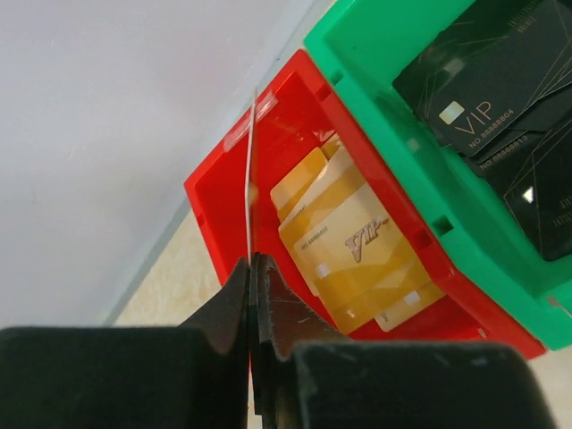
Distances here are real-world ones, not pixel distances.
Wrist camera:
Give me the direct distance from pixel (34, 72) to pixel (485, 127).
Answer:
The distance is about 0.273 metres.
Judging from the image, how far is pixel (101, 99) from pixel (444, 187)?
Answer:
About 0.239 metres.
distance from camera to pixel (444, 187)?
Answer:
The depth is 0.177 metres.
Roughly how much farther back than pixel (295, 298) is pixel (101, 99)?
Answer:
0.171 metres more distance.
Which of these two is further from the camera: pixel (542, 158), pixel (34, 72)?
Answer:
I think pixel (34, 72).
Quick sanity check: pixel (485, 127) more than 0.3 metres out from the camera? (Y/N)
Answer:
N
